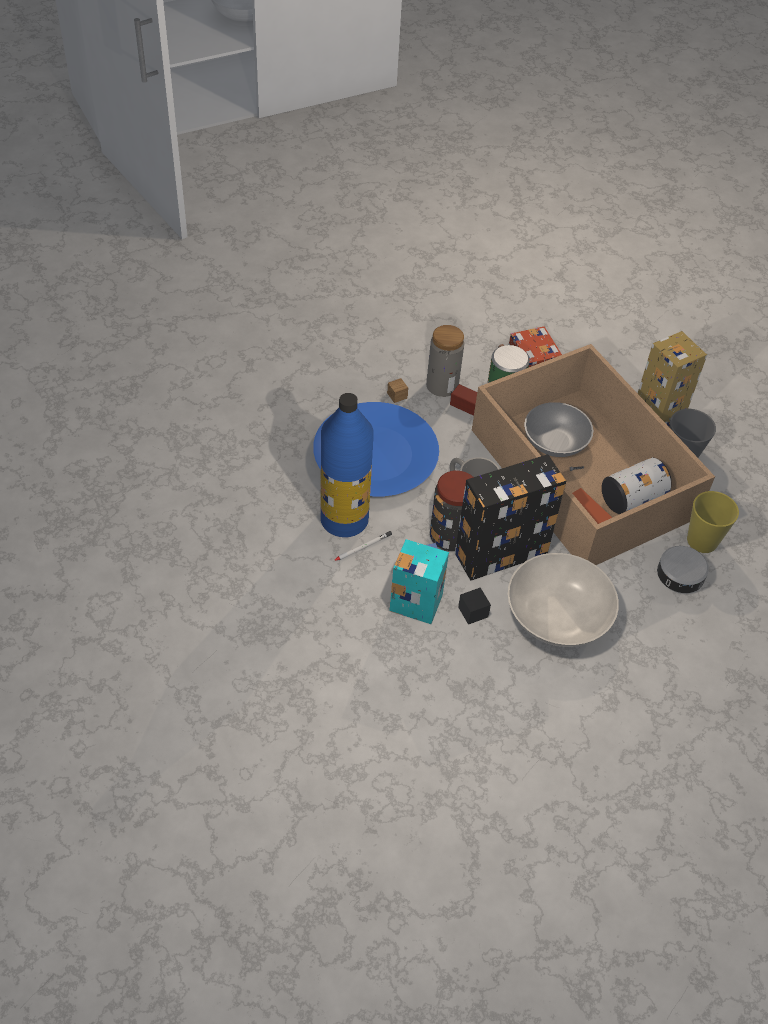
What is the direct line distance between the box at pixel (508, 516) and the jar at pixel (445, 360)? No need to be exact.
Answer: 0.4 m
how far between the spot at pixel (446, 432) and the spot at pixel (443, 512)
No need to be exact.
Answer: 0.3 m
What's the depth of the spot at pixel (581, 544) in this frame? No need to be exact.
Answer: 2.1 m
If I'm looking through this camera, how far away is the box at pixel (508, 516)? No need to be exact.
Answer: 2.0 m
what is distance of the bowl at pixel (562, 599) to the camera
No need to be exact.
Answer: 2.1 m
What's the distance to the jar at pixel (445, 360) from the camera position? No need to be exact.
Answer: 2.3 m
